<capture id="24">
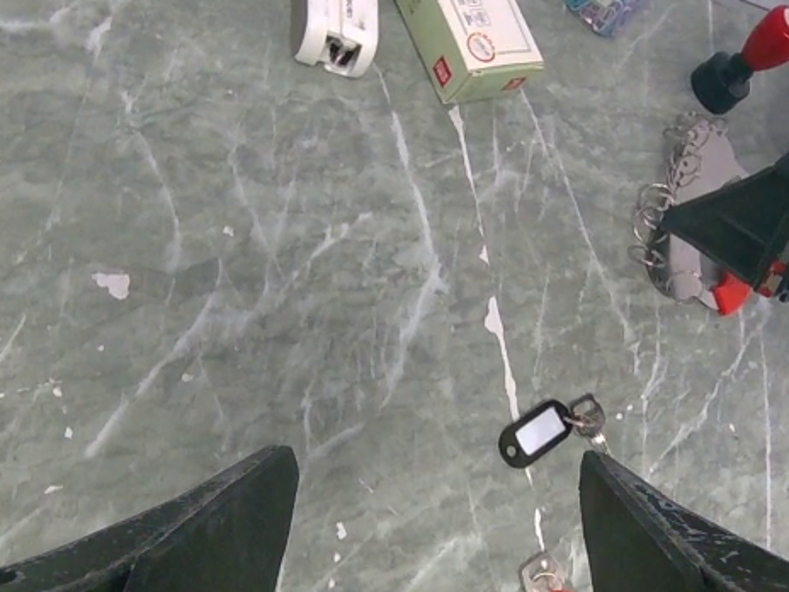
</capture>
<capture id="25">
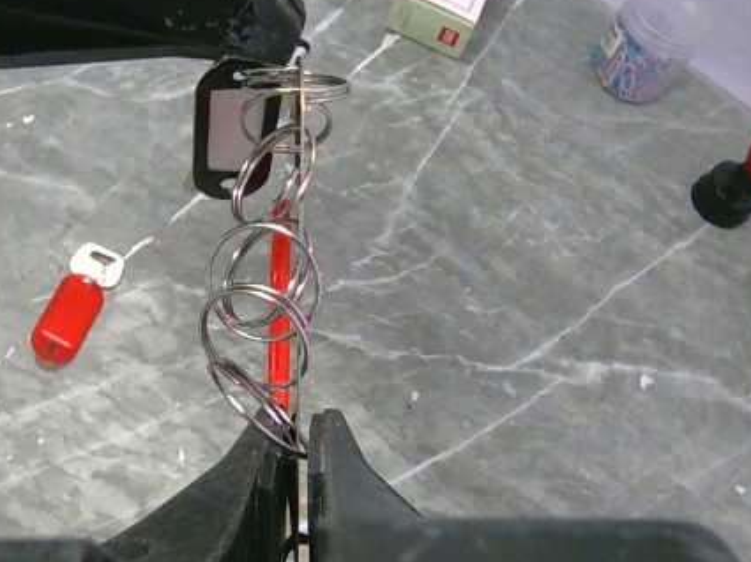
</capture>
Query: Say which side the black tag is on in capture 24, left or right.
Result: right
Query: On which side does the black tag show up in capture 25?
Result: left
